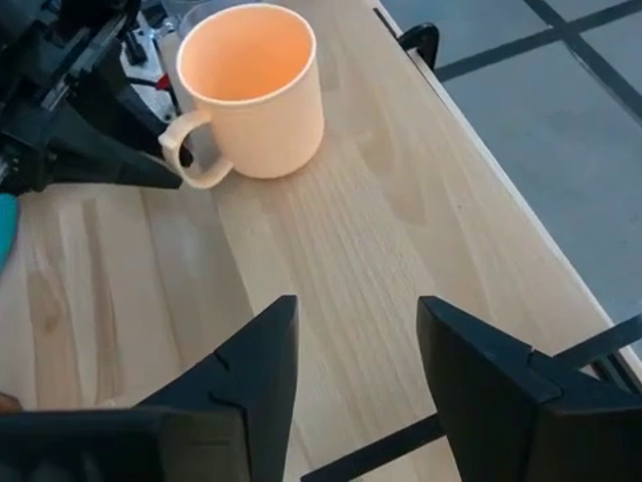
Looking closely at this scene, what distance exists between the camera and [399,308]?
10.87 inches

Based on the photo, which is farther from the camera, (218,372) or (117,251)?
(117,251)

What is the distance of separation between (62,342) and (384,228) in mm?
355

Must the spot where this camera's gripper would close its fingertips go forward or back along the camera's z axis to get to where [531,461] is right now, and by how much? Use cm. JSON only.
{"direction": "back", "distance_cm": 4.7}

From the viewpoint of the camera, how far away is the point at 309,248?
0.300 meters

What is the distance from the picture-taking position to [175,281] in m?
0.461

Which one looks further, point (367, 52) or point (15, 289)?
point (15, 289)

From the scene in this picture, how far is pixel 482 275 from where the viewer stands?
0.281m

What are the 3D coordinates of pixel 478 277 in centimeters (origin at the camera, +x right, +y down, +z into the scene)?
(10.2, 2.4, 28.0)

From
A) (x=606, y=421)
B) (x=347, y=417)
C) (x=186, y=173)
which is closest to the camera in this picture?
(x=606, y=421)

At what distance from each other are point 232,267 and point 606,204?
139.2 cm

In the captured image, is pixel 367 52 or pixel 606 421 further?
pixel 367 52

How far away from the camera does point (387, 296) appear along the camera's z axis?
0.919 feet

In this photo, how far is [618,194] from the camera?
1408 millimetres

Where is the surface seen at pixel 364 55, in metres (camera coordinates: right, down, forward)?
(0.038, -0.161, 0.377)

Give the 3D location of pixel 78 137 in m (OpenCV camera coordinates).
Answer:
(-0.131, -0.056, 0.235)

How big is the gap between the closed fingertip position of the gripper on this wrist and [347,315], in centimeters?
17.1

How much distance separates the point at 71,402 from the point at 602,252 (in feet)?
4.699

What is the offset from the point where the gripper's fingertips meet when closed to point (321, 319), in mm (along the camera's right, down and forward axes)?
(-12, 31, 168)

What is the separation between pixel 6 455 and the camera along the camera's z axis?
0.034 metres

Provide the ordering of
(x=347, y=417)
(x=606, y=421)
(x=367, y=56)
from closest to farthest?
(x=606, y=421)
(x=347, y=417)
(x=367, y=56)

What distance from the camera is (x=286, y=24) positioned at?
271 mm

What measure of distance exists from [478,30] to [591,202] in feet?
2.888

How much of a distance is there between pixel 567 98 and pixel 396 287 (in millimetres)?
1677

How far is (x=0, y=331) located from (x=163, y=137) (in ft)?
1.135

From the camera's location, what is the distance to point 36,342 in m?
0.445

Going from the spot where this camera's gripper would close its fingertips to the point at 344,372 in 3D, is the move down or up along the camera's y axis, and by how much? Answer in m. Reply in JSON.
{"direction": "down", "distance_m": 0.061}
